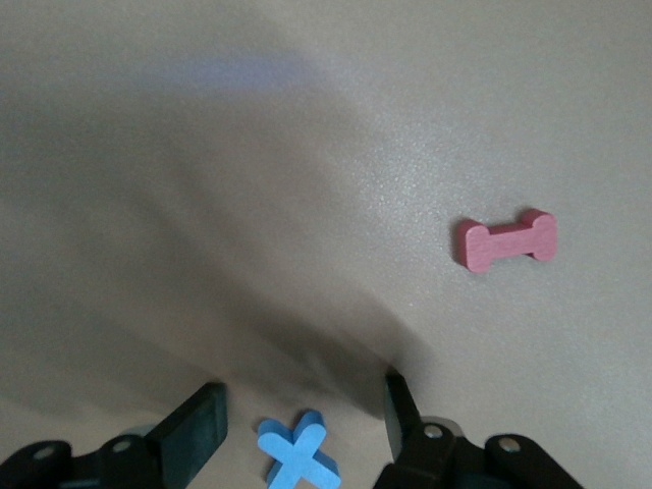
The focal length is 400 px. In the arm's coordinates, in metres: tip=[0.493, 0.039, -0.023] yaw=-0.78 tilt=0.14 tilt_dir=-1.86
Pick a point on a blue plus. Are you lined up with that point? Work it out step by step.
Blue plus: at (295, 448)
Where the gripper would land: (302, 389)
Error right in the image ≈ -0.003 m
Error up in the image ≈ -0.008 m
Image right, in the arm's axes = (cos(yaw), sin(yaw)) = (cos(-0.78), sin(-0.78)) = (0.711, -0.703)
Image up, in the arm's axes = (-sin(yaw), cos(yaw)) = (0.703, 0.711)
Move = error right * image right + error up * image up = -0.003 * (0.711, -0.703) + (-0.008) * (0.703, 0.711) = (-0.008, -0.004) m
Goal = tip + move = (0.493, 0.039) + (-0.008, -0.004) = (0.485, 0.035) m
Length of the move = sqrt((-0.008)^2 + (-0.004)^2) = 0.009 m
Lined up (within 0.02 m)? 0.009 < 0.02, so yes
